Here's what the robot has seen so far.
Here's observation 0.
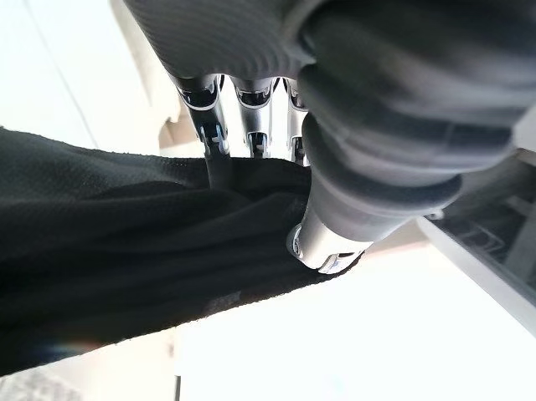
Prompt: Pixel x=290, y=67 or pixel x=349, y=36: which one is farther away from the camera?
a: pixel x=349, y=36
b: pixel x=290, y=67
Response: b

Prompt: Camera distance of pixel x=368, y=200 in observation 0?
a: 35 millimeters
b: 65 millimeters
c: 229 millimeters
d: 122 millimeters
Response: b

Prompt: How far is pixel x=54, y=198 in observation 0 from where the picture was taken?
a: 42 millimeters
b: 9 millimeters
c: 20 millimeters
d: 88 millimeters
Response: d

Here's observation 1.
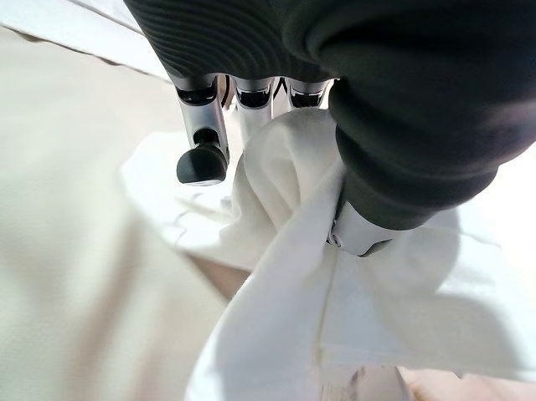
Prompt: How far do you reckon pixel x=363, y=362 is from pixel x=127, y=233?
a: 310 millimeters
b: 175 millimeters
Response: b

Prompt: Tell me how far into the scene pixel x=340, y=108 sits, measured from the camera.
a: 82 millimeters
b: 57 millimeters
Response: b

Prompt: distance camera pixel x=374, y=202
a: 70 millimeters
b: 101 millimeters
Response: a

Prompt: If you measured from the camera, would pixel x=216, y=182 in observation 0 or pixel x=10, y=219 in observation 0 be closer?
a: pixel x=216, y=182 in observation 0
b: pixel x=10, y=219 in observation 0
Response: b

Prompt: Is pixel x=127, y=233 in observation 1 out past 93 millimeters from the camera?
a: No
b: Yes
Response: b

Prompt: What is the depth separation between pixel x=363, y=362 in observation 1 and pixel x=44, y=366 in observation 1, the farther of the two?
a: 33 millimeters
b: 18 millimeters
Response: a

